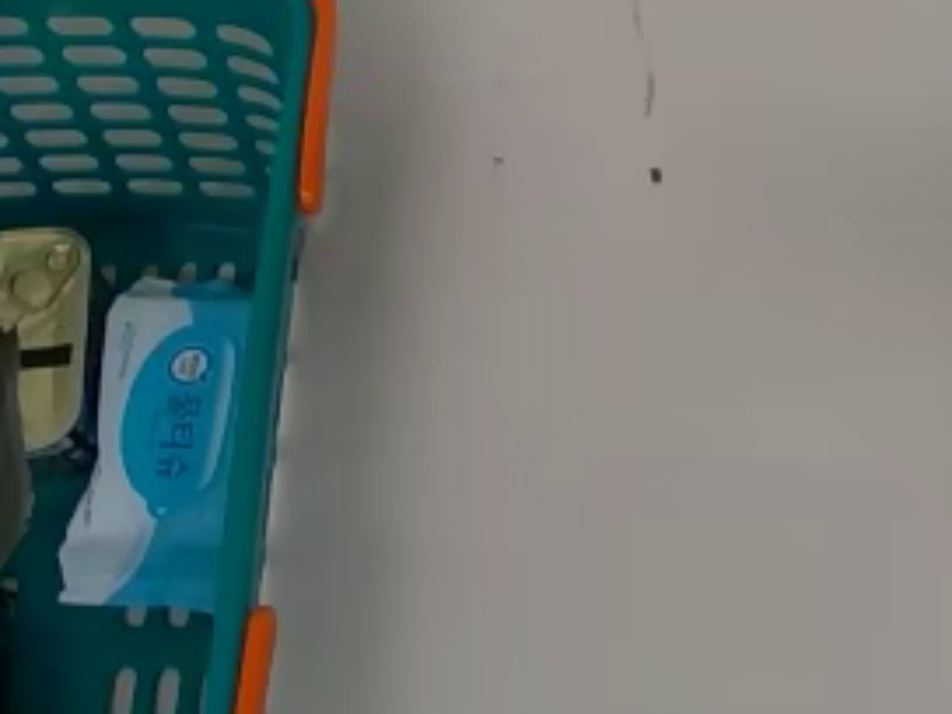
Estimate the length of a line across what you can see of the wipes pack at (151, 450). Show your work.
Real span ≈ 13.1 cm
Edges: (134, 603), (171, 286)
Apparent span = √((171 - 134)² + (603 - 286)²) = 319 px
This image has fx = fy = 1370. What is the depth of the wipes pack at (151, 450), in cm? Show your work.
Distance = focal length × real span / apparent span = 1370 × 13.1 / 319 = 56.3 cm
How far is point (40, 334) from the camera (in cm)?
57.4
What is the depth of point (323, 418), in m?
0.464
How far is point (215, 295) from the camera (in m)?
0.591
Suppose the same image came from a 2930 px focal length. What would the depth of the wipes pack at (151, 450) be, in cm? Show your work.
Distance = focal length × real span / apparent span = 2930 × 13.1 / 319 = 120.3 cm
